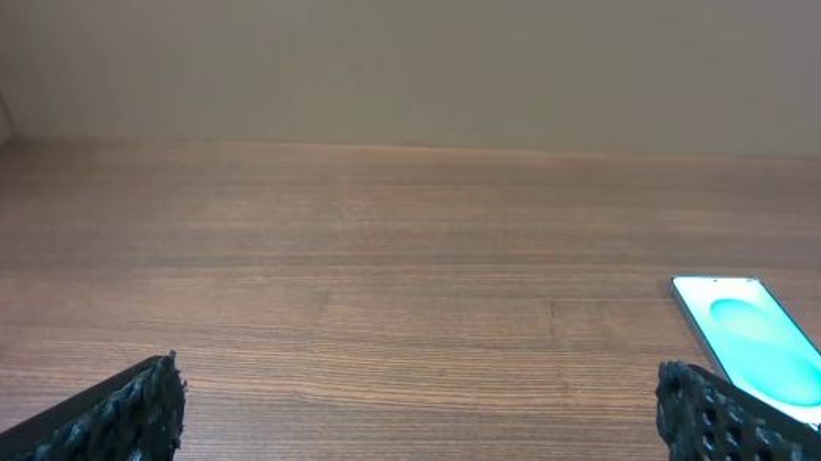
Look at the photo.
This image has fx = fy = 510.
Right now, the phone is 0.32 m from the gripper tips.
